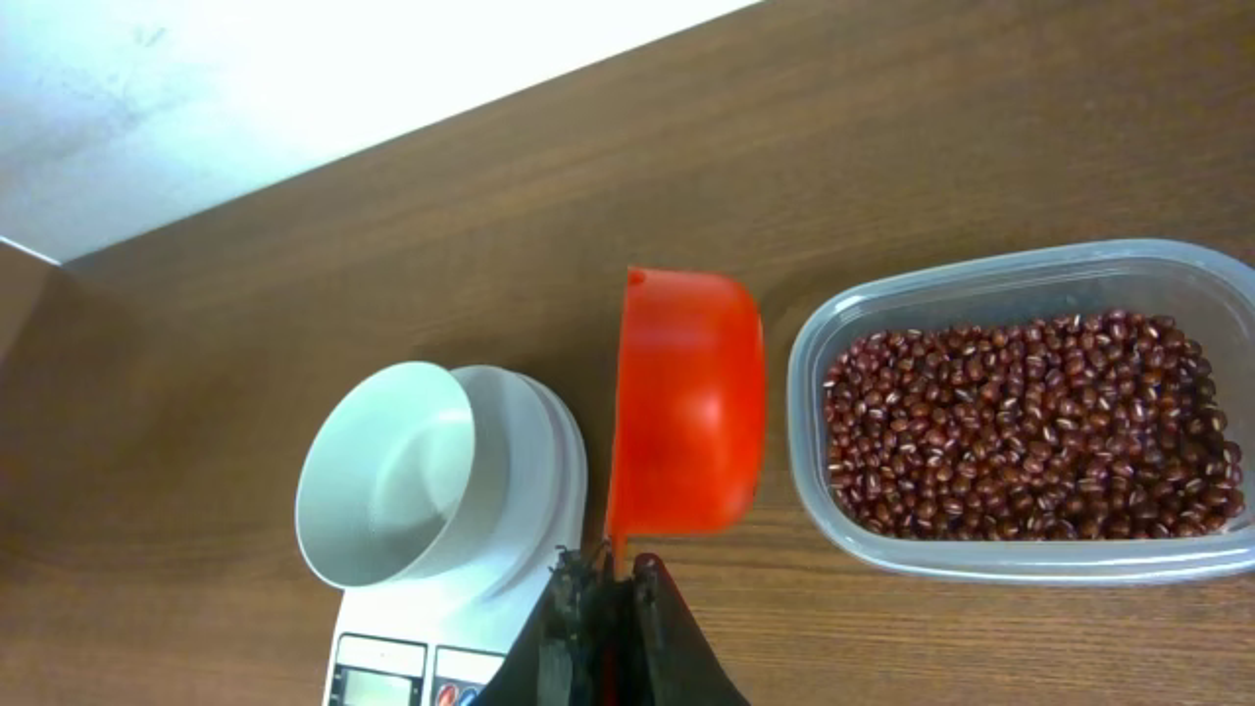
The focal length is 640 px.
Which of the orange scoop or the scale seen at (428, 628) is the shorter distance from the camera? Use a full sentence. Of the two, the orange scoop and the scale seen at (428, 628), the one nearest the camera is the orange scoop.
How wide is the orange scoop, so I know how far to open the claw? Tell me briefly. In reality, the orange scoop is 24 mm wide.
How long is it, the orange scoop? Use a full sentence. In real life, the orange scoop is about 43 mm long.
